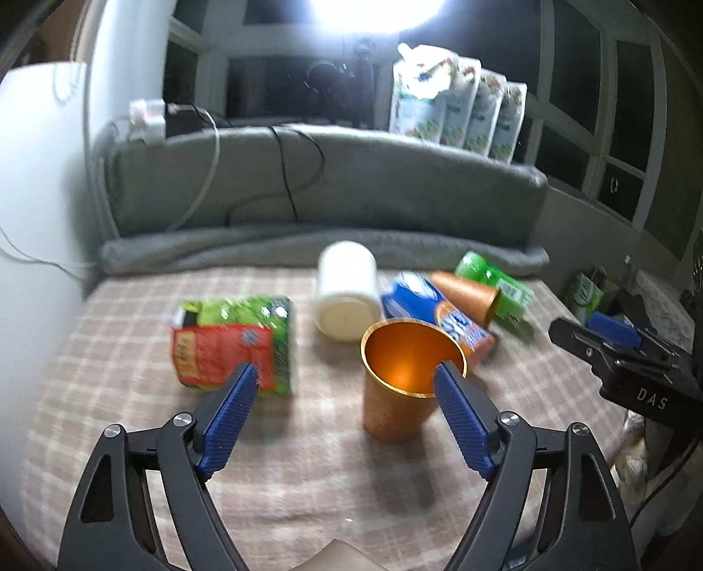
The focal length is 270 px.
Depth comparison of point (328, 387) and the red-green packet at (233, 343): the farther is point (328, 387).
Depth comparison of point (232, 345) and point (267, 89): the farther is point (267, 89).
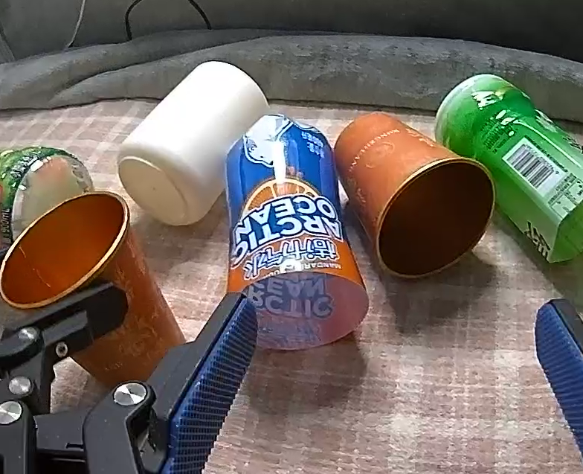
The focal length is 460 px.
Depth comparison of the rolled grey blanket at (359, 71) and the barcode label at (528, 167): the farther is the rolled grey blanket.
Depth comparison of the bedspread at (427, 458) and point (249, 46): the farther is point (249, 46).
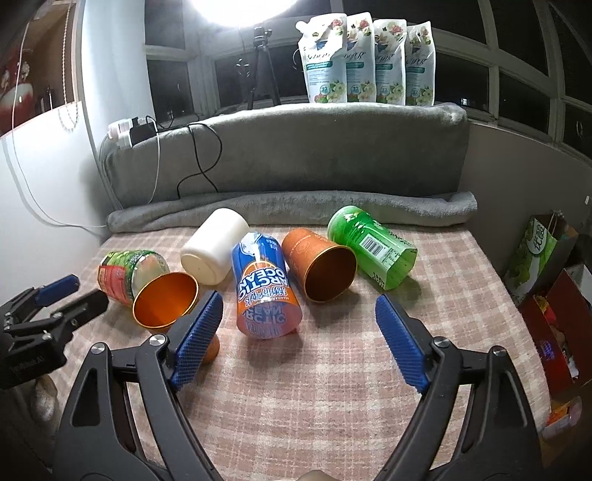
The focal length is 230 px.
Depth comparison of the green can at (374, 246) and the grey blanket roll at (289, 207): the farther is the grey blanket roll.
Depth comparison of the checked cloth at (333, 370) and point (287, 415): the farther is the checked cloth at (333, 370).
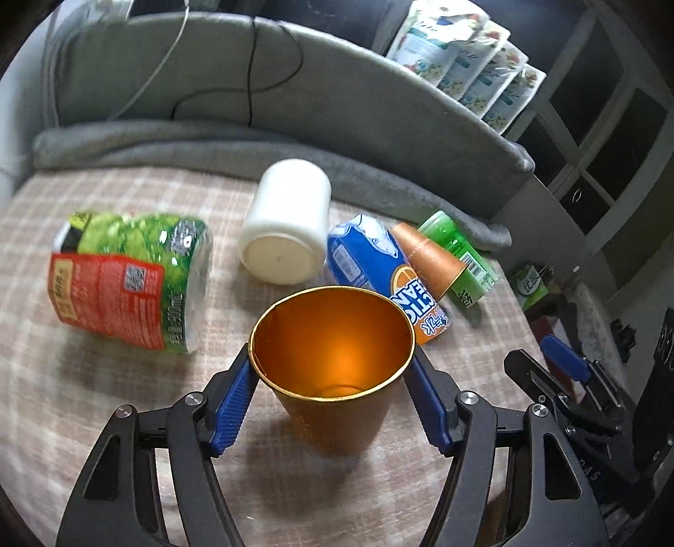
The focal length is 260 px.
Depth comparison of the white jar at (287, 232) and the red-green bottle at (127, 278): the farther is the white jar.
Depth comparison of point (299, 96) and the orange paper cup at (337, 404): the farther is point (299, 96).
